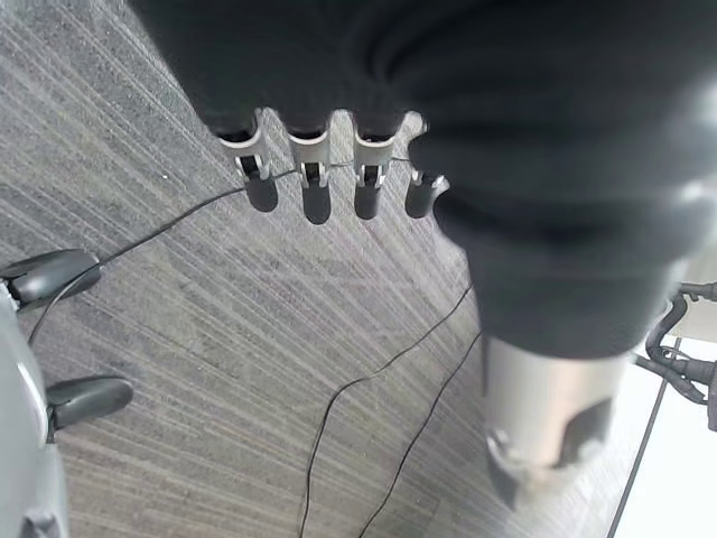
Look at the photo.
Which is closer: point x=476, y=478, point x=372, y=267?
point x=372, y=267

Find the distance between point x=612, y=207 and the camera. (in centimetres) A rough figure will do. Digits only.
5

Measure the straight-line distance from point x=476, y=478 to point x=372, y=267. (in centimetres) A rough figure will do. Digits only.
80

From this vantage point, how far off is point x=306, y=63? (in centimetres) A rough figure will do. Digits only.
7

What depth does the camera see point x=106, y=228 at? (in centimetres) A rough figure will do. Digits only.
49

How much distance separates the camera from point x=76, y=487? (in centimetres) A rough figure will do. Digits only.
54

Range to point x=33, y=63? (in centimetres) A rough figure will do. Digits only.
42

